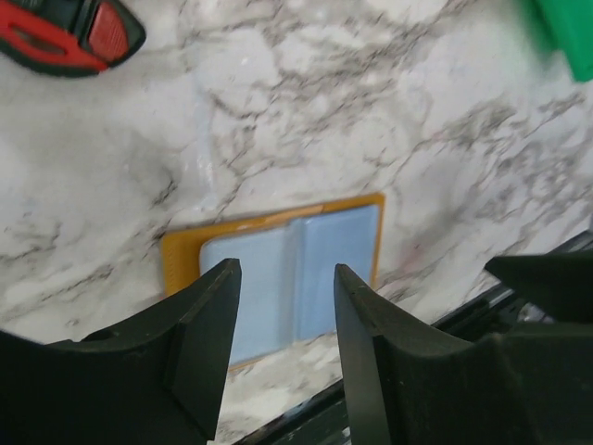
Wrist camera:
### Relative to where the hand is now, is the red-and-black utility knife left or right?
left

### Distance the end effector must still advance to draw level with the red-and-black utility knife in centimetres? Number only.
4.5

